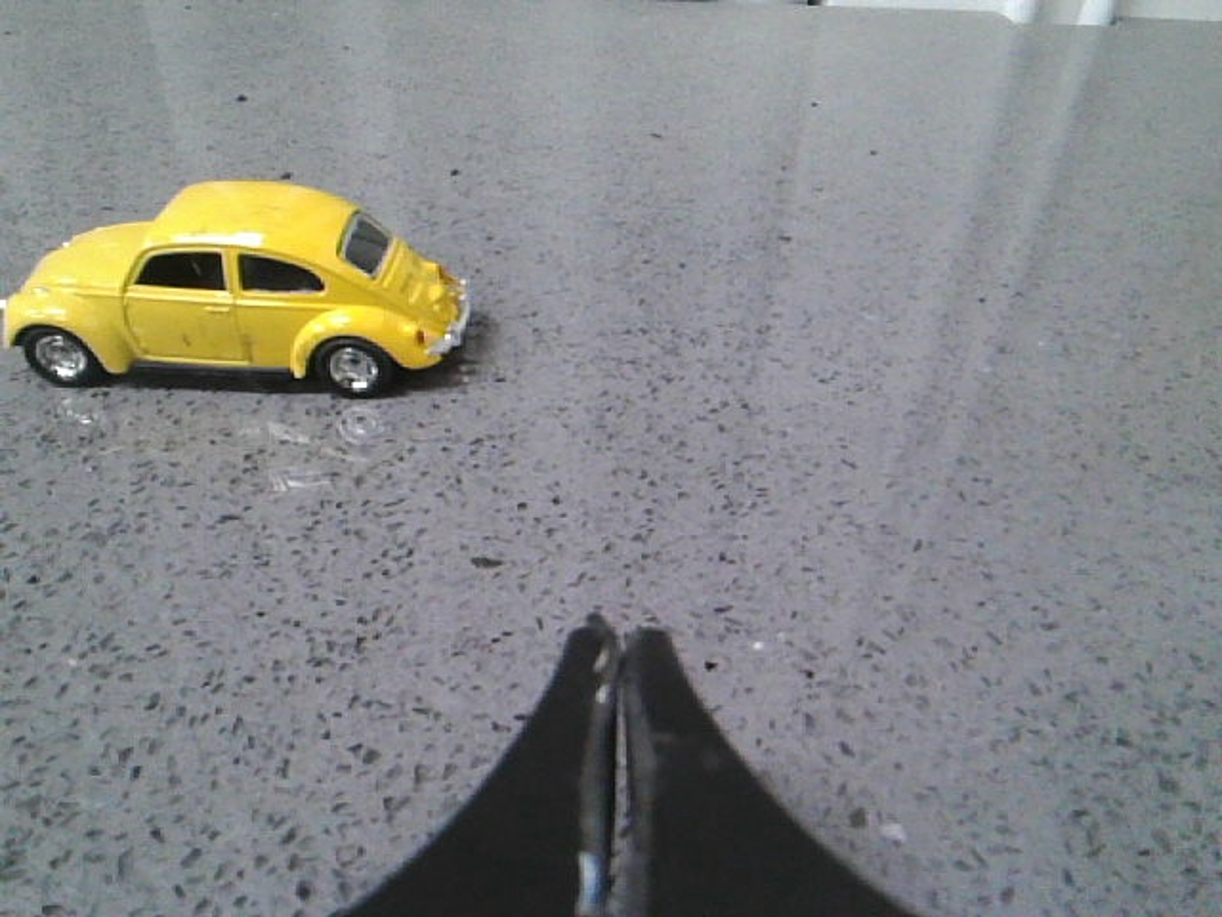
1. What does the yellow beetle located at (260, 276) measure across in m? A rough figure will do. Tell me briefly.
In reality, the yellow beetle located at (260, 276) is 0.04 metres wide.
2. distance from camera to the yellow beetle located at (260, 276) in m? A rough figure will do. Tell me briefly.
The distance between the lens and the yellow beetle located at (260, 276) is 0.22 metres.
